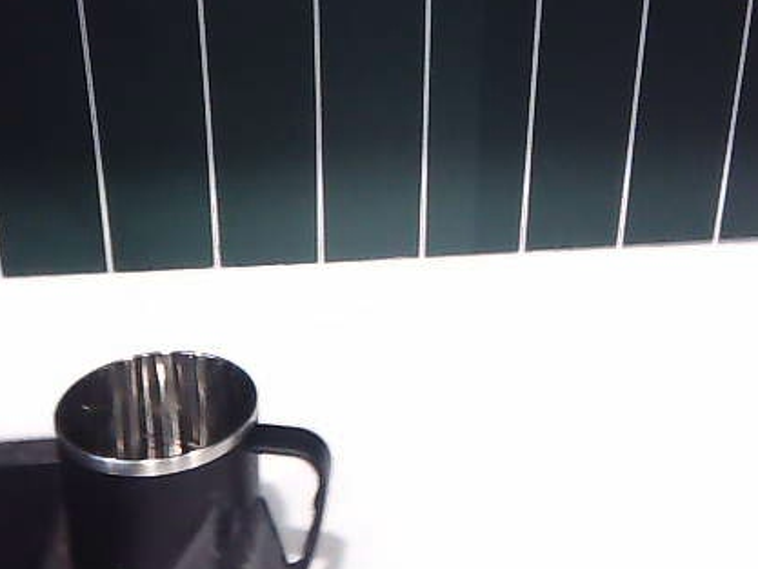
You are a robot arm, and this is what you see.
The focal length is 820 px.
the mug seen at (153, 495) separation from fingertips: 237 mm
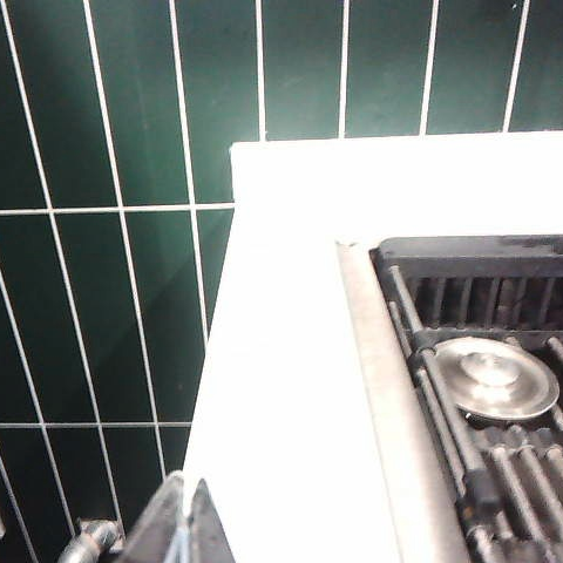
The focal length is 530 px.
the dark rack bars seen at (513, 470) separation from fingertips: 284 mm
